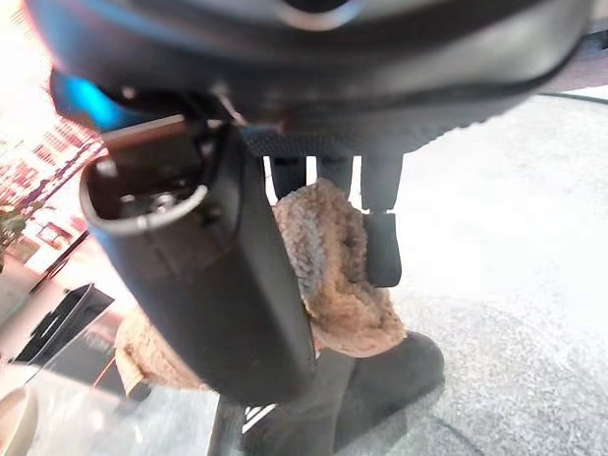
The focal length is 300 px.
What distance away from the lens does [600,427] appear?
30.1 centimetres

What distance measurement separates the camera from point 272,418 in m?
0.17

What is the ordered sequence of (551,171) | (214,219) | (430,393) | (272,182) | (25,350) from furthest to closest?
(25,350) → (551,171) → (430,393) → (272,182) → (214,219)

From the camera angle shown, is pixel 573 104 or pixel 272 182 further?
pixel 573 104

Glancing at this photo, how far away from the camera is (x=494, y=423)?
0.36m

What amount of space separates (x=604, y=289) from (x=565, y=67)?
496mm

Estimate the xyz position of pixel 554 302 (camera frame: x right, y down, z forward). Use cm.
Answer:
(35.3, 10.5, 41.4)

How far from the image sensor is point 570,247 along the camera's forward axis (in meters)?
0.46

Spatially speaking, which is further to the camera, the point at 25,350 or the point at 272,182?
the point at 25,350

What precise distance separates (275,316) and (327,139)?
0.149ft

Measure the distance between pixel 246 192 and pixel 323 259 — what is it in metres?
0.05

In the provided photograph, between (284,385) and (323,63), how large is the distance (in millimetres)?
85

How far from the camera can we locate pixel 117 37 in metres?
0.04

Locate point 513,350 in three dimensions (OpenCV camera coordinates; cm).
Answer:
(28.7, 16.8, 40.1)

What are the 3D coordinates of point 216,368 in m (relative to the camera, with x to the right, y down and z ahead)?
(-0.023, 0.037, 0.078)

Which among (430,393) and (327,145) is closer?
(327,145)

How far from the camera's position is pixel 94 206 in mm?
56

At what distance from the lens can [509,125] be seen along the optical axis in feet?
2.40

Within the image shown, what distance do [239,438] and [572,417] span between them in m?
0.39

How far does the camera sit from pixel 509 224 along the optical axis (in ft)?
1.79

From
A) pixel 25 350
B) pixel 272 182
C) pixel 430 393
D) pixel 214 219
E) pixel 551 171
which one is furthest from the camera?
pixel 25 350

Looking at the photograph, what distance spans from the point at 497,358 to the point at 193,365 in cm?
46.6

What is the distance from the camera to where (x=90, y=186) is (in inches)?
2.27
